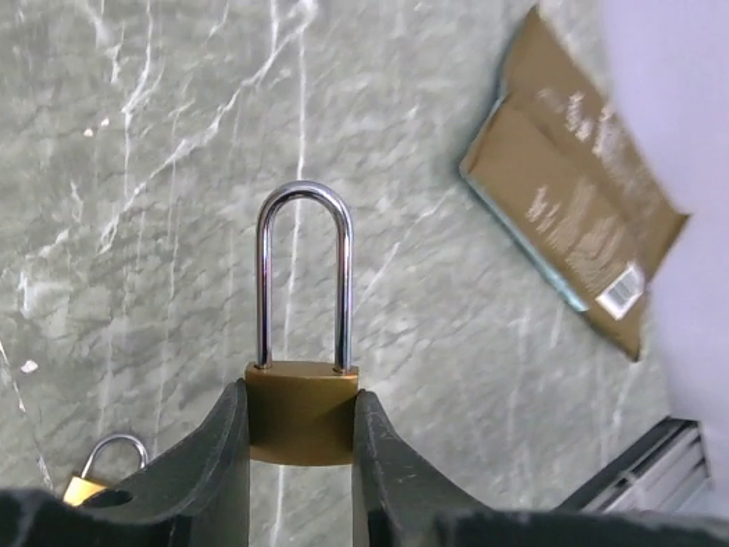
Grasp planning: width of the brass padlock seen at (302, 401)?

approx. 2.3cm

Next: overall length of the brass padlock seen at (302, 401).

approx. 7.1cm

